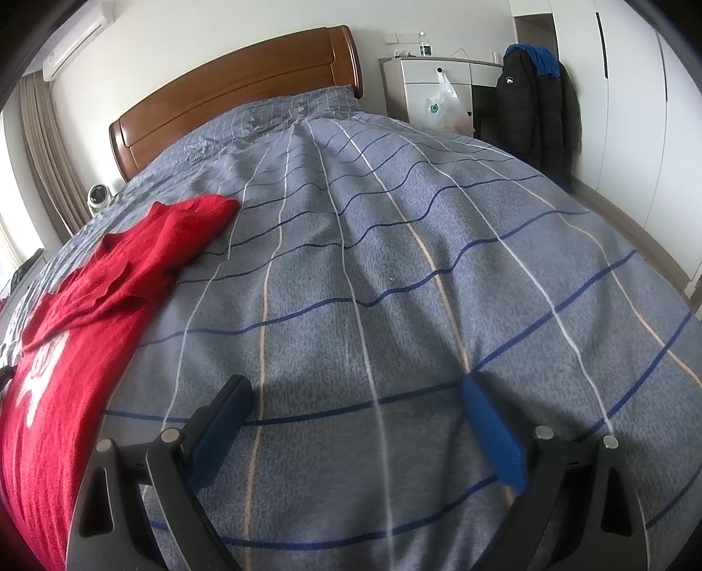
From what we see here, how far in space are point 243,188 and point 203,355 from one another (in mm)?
231

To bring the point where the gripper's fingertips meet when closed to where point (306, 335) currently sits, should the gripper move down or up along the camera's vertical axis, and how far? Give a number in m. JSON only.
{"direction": "up", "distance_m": 0.020}

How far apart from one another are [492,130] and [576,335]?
5.530 feet

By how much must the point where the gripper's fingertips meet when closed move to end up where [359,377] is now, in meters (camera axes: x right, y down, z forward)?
(0.001, -0.006, -0.027)

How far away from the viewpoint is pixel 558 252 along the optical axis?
0.366 ft

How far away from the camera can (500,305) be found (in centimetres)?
10.7

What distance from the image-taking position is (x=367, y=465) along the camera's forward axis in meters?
0.078

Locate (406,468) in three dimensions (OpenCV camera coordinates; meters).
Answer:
(0.017, 0.055, 0.074)

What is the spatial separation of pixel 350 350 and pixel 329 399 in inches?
0.91

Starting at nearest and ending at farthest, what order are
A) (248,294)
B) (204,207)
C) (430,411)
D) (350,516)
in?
1. (350,516)
2. (430,411)
3. (248,294)
4. (204,207)

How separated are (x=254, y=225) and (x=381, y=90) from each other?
175.4 centimetres

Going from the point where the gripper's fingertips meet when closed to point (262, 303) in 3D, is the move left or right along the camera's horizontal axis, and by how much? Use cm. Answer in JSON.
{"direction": "left", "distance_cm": 5.1}

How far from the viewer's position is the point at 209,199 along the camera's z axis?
268mm

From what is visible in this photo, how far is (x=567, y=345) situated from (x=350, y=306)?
0.325 feet

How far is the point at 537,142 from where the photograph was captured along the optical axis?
1038mm

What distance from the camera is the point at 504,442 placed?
0.208 feet

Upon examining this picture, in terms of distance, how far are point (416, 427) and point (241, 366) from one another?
0.079 metres

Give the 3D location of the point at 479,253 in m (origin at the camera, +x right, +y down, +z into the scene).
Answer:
(0.065, -0.024, 0.128)

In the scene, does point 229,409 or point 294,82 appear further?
point 294,82

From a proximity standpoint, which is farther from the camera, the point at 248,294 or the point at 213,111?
the point at 213,111

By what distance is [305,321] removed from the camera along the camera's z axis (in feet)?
0.409

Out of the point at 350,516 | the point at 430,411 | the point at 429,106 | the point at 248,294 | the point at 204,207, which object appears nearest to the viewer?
the point at 350,516

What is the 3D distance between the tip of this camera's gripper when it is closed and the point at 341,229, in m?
0.098

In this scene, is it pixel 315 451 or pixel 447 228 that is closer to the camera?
pixel 315 451

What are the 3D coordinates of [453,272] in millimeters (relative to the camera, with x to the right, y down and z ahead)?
(49, -14, 128)

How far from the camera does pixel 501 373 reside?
9.1 centimetres

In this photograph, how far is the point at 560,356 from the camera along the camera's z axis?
3.20 inches
